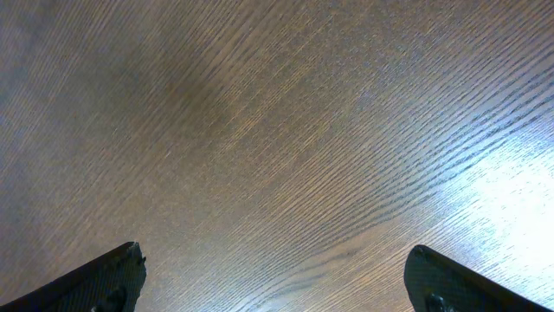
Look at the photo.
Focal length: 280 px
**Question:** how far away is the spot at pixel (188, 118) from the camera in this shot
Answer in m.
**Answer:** 0.231

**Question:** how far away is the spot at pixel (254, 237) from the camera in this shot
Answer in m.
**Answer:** 0.246

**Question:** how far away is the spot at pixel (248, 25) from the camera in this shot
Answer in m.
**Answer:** 0.206

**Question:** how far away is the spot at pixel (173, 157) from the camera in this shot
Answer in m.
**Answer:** 0.241

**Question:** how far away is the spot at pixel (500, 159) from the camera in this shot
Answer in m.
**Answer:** 0.199

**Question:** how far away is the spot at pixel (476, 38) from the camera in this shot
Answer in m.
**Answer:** 0.184

